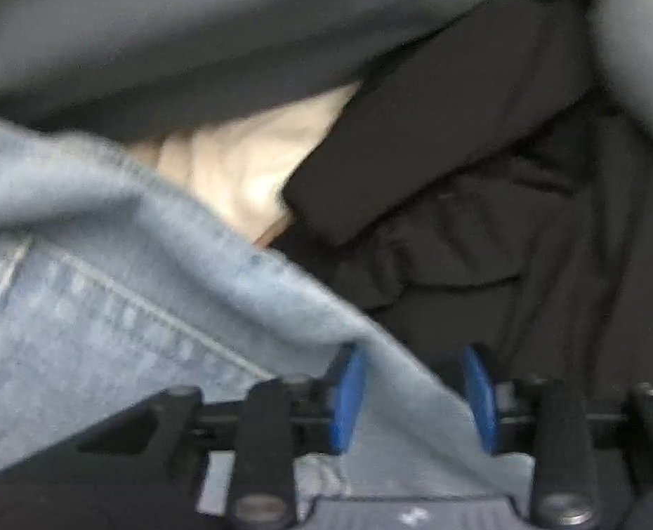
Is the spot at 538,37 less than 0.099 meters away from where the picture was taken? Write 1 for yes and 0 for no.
0
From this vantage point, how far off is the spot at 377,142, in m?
0.185 meters
